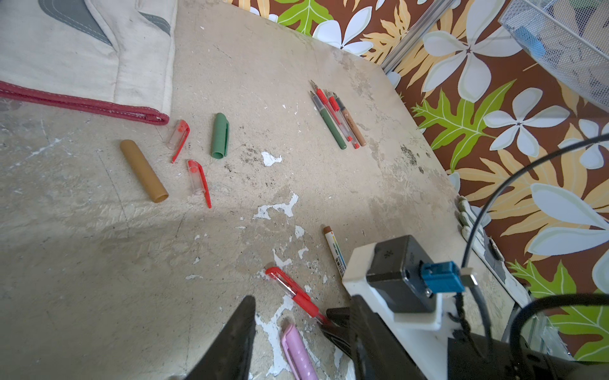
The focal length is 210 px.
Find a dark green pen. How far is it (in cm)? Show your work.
Position in the image: (324, 114)
Endpoints: (312, 91), (345, 148)
Apparent span = sqrt((345 - 312)^2 + (148 - 91)^2) = 66 px
Physical span ≈ 12.4 cm
Distance = focal length * physical span / apparent span = 210 * 12.4 / 66 = 39.5 cm
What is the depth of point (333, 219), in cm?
29.6
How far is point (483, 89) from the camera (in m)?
0.577
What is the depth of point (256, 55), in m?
0.371
